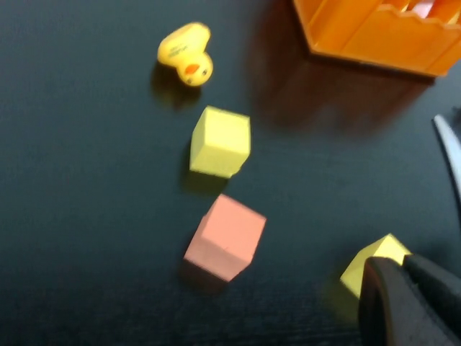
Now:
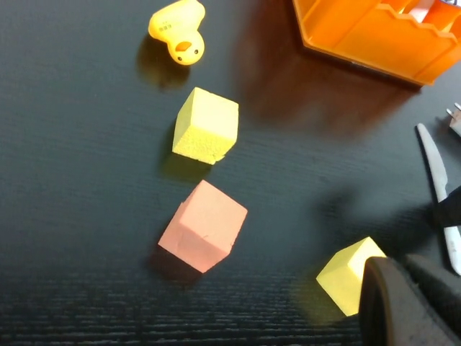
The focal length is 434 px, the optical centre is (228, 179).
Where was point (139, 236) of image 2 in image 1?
[166, 251]
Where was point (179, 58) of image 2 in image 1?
[189, 81]
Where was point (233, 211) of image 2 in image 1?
[251, 221]
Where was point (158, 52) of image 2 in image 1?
[168, 76]
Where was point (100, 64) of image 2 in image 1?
[118, 94]
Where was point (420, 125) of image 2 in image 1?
[437, 117]
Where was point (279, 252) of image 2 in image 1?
[302, 256]
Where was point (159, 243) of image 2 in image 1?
[185, 257]
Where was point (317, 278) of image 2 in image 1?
[341, 278]
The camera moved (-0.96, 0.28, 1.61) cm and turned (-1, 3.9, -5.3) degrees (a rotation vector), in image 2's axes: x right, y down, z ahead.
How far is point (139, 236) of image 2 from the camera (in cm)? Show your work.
Match in image 1: (166, 251)
Lens distortion: small
Corrected for the turn = (166, 251) rotated by (1, -3.9, 5.3) degrees = (130, 237)
Shift in x = 130 − 139 = -9 px, too small to triangulate
Depth ≈ 28.2 cm
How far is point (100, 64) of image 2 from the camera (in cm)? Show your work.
Match in image 1: (118, 94)
Lens distortion: small
Corrected for the turn = (118, 94) rotated by (1, -3.9, 5.3) degrees = (94, 73)
Shift in y = 73 − 64 = 9 px, too small to triangulate
Depth ≈ 33.6 cm
